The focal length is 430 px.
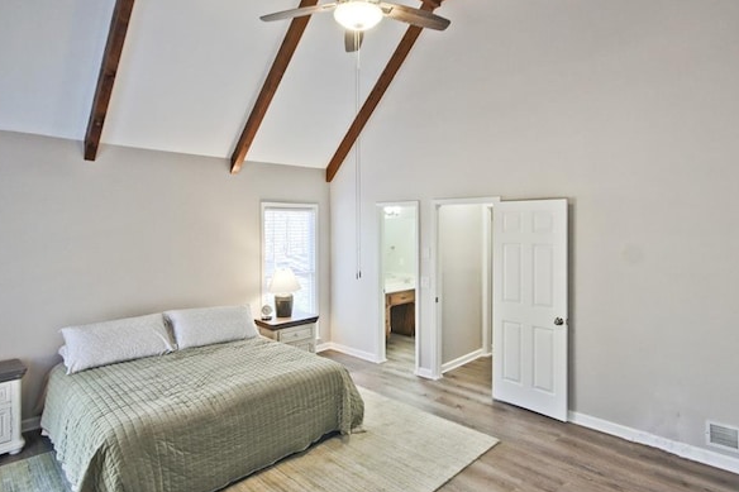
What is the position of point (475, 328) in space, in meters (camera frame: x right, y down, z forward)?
(1.45, 1.13, 5.96)

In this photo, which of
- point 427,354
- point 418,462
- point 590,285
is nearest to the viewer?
point 418,462

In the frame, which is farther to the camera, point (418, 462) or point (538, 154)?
point (538, 154)

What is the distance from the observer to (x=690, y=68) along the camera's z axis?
10.8 feet

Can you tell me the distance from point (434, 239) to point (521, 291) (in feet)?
3.96

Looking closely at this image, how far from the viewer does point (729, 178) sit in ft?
10.4

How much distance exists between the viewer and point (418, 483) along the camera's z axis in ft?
9.84

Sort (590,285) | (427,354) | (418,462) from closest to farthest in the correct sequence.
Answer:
(418,462), (590,285), (427,354)

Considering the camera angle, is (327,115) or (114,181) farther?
(327,115)

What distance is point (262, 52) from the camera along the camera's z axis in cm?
414

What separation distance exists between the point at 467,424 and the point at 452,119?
3160mm

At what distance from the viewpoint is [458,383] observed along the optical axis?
498 cm

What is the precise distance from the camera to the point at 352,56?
15.7ft

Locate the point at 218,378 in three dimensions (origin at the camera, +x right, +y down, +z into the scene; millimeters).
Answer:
(-1162, 1019, 3318)

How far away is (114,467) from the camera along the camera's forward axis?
8.12ft

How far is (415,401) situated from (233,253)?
2726 millimetres

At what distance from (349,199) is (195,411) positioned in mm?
3708

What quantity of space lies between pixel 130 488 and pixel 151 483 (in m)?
0.12

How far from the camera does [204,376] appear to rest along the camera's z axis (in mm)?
3377

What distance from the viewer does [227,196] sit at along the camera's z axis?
517 centimetres

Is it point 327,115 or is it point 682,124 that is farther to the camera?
point 327,115

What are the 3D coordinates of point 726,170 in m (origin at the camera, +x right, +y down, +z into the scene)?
(2.63, -0.56, 3.18)

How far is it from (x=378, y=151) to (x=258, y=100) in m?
1.68
